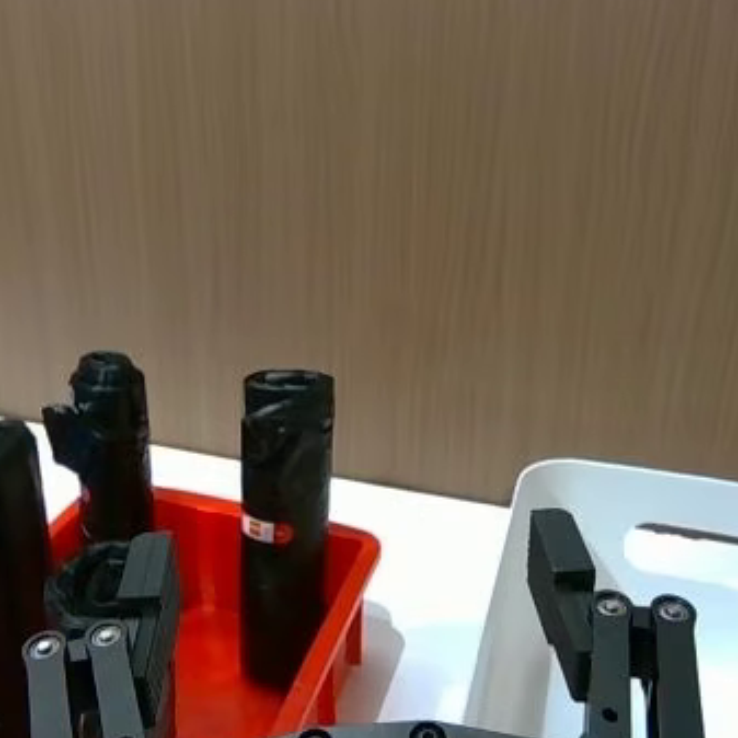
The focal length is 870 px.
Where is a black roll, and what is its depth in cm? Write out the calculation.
Position in the image: (285, 428)
Edges: (244, 526), (325, 530)
Apparent span = √((325 - 244)² + (530 - 526)²) = 81 px
True span ≈ 4.0 cm
Depth = focal length · true span / apparent span = 870 · 4.0 / 81 = 43.0 cm
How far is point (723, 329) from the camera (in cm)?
53.6
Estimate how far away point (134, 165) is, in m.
0.626
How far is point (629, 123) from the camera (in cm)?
51.7
